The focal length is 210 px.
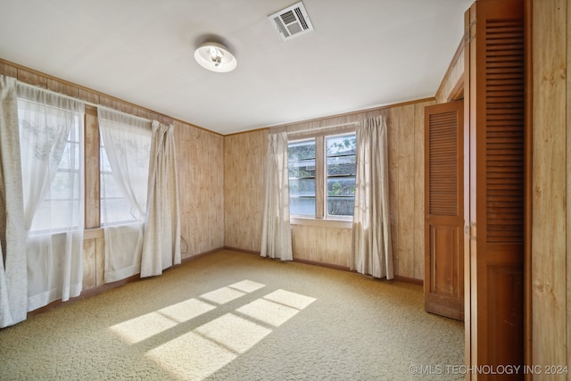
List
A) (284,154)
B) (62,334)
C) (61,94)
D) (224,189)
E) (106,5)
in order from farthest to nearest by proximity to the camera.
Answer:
(224,189), (284,154), (61,94), (62,334), (106,5)

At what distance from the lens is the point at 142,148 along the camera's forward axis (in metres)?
3.06

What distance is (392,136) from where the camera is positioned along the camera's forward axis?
3.05 meters

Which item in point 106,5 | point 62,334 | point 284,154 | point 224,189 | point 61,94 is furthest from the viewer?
point 224,189

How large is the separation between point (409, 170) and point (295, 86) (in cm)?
194

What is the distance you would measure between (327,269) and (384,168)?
1816 mm

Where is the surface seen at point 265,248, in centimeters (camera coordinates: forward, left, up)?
(393, 38, -109)

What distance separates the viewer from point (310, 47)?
70.1 inches

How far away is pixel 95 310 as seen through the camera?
87.1 inches

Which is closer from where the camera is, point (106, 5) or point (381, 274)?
point (106, 5)

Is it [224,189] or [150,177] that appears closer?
[150,177]

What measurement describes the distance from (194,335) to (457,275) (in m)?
2.51

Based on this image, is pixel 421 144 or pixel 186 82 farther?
pixel 421 144

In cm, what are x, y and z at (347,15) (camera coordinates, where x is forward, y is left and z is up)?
(145, -43, 121)

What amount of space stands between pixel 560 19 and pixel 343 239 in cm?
297

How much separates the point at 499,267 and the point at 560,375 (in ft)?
1.37

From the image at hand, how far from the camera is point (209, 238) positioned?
13.9 feet

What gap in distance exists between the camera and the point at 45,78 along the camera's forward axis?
2.26 meters

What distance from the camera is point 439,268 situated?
2.12 meters

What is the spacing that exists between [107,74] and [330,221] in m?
3.41

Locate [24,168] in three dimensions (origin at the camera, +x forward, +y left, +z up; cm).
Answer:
(206, 257, 22)

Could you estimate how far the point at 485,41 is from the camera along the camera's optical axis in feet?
3.56

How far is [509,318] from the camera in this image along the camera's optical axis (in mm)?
1062
